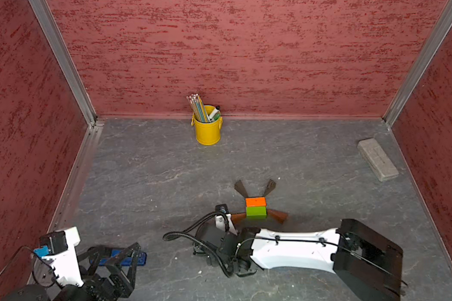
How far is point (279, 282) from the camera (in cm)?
84.4
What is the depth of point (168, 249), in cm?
90.1
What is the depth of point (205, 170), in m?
1.082
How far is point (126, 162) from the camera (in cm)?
109.9
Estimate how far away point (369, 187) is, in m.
1.039
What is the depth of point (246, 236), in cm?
64.2
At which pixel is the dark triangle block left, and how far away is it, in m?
(239, 185), 1.013 m
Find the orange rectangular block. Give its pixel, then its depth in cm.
(250, 201), 97.0 cm
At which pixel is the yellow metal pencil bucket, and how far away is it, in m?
(208, 133), 1.119 m
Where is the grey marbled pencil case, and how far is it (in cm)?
(374, 155), 108.6 cm
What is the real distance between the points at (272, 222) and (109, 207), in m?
0.512
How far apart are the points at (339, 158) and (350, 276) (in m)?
0.707
